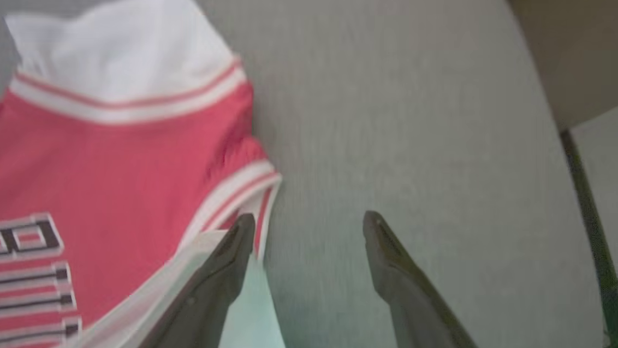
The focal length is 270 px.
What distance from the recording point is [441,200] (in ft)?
0.690

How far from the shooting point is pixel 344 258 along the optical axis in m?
0.185

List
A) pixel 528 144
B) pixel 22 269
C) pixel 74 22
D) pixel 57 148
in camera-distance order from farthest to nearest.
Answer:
pixel 528 144
pixel 74 22
pixel 57 148
pixel 22 269

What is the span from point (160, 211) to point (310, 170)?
0.105 m

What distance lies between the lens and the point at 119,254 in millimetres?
164

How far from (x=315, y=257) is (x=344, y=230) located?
0.093 ft

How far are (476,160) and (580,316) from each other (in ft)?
0.494

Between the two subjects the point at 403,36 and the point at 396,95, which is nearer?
the point at 396,95

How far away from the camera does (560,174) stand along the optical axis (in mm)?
243

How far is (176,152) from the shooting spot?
185 millimetres

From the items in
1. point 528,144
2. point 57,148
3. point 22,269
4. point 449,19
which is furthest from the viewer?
point 449,19

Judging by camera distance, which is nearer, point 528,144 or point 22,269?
point 22,269

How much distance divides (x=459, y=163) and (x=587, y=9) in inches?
15.70

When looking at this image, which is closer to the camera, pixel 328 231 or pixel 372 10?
pixel 328 231

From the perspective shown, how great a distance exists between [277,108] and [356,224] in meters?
0.107

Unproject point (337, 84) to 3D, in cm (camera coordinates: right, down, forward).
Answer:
(2.4, -7.3, 23.1)

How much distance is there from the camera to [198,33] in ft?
0.701

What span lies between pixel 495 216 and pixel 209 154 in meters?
0.223

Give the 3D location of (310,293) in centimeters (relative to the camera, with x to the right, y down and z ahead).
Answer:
(0.1, 8.0, 17.5)

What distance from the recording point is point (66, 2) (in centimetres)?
22.9

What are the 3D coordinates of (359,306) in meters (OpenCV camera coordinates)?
(0.035, 0.091, 0.177)

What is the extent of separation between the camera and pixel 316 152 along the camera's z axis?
0.677ft

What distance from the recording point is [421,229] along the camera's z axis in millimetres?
200
